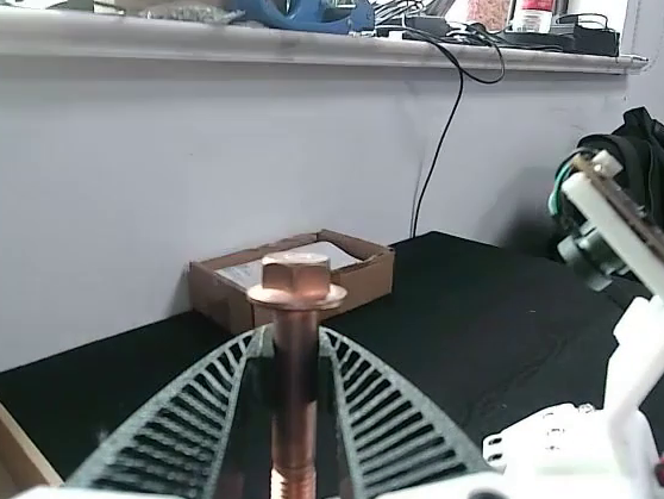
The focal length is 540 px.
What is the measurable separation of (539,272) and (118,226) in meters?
0.592

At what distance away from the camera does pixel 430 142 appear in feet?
2.736

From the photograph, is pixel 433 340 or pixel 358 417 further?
pixel 433 340

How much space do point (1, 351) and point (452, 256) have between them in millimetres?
625

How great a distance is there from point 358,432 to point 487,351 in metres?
0.482

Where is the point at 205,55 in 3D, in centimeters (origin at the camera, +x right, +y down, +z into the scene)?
(-11.6, -17.7, 49.8)

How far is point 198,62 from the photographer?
0.530 meters

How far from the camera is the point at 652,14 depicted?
136.3 cm

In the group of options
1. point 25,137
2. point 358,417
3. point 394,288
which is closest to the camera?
point 358,417

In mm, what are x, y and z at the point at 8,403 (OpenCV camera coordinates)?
(-245, 116, 413)

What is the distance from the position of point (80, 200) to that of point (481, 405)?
15.21 inches

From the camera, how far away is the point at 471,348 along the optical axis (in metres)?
0.550

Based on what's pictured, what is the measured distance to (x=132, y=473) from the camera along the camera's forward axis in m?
0.082

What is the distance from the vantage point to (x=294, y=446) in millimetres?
127

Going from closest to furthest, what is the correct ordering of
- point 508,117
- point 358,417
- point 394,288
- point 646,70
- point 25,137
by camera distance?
1. point 358,417
2. point 25,137
3. point 394,288
4. point 508,117
5. point 646,70

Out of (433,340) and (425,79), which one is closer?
(433,340)

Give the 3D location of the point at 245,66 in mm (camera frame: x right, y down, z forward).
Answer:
(-91, -192, 570)

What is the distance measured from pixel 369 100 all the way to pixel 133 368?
44.2 centimetres

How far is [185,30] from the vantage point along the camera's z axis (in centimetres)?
47.4

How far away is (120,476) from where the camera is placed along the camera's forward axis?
81 millimetres

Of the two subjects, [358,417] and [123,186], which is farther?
[123,186]

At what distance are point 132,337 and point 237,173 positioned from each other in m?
0.203

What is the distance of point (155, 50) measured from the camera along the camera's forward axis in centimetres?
45.7
